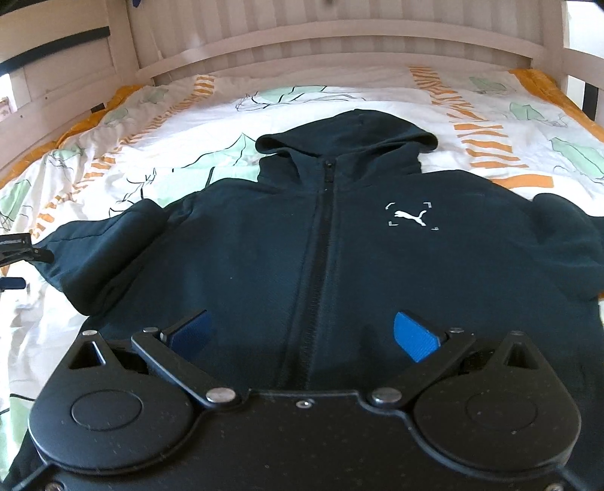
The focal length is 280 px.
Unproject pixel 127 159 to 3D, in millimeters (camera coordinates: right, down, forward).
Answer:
(-417, -206, 534)

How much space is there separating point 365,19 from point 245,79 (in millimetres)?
506

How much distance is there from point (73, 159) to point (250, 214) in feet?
2.265

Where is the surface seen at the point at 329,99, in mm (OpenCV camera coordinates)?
(54, -335, 569)

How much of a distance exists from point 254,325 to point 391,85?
75.0 centimetres

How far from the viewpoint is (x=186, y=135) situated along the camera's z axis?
20.56 inches

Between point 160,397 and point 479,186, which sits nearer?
point 160,397

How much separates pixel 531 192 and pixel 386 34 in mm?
873

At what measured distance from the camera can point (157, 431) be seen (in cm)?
4.1

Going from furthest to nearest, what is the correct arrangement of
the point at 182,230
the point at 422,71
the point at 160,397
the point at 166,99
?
the point at 166,99
the point at 422,71
the point at 182,230
the point at 160,397

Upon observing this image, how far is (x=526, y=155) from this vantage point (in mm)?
320

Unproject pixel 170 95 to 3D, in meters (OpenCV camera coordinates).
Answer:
(-0.535, -0.601, 0.893)

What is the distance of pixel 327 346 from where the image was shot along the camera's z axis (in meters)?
0.160

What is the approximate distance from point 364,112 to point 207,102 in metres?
0.666

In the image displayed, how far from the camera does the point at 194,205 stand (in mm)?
325

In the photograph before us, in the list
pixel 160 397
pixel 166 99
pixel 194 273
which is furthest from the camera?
pixel 166 99

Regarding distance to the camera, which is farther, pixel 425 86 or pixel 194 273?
pixel 425 86

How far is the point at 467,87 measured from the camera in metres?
0.626

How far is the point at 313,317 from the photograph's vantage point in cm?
17.8

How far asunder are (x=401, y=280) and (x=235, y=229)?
0.160m

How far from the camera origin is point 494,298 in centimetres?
15.7

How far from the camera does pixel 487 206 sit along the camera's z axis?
229 millimetres

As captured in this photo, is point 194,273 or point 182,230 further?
point 182,230
